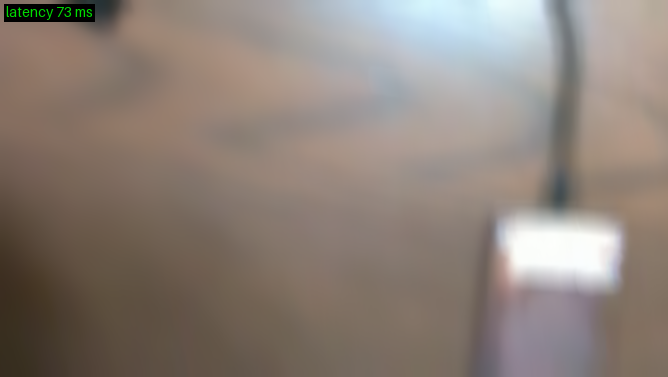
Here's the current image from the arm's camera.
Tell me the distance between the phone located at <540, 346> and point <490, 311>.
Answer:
Approximately 3.9 cm.
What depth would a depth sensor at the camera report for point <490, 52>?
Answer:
Point <490, 52> sits about 34.0 cm away.
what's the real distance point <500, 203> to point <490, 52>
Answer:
About 8.8 cm, straight-line.
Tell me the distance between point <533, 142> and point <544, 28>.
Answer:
They're about 6.7 cm apart.
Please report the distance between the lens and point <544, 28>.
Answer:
The depth is 34.0 cm.
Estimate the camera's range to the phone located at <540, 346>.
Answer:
It's about 35.2 cm away.
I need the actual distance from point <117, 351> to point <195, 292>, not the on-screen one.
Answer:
~5.4 cm
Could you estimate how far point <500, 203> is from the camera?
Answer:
That's 34.9 cm.
